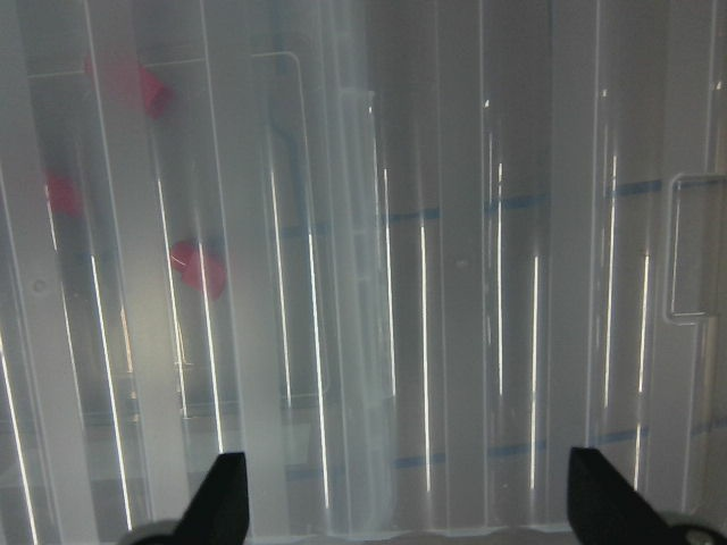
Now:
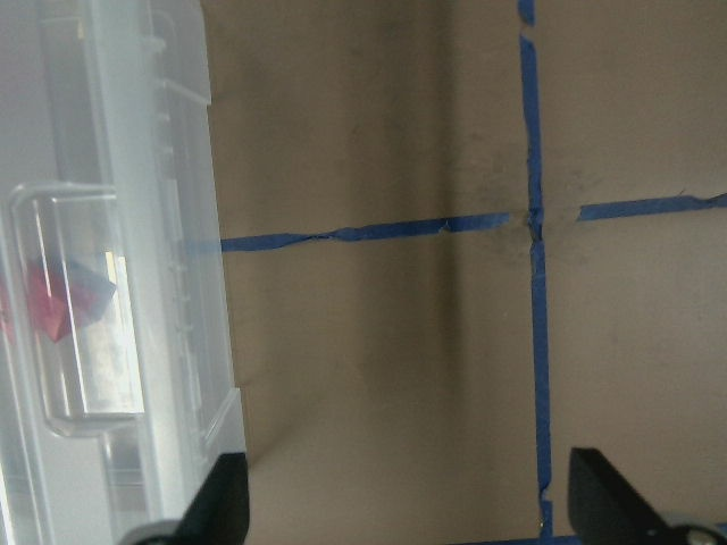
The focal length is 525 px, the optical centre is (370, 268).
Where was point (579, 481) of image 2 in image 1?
on the gripper
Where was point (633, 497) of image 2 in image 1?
on the gripper
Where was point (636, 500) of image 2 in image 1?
on the gripper
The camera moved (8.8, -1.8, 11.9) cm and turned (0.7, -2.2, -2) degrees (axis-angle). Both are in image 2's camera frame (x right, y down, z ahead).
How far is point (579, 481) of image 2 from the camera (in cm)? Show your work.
In image 1: it moves with the camera, so can't triangulate
Depth ≈ 13.8 cm
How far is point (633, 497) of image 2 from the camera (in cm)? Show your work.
In image 1: it moves with the camera, so can't triangulate
Depth ≈ 11.7 cm
